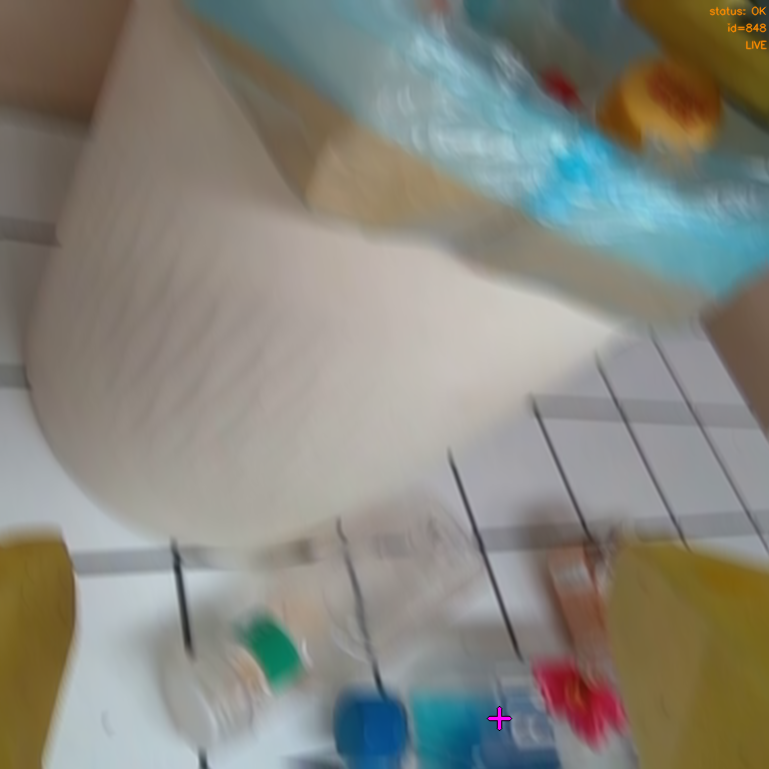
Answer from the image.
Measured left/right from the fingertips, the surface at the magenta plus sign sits 7.7 centimetres right.
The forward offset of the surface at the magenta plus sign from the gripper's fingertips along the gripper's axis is 17.8 centimetres.
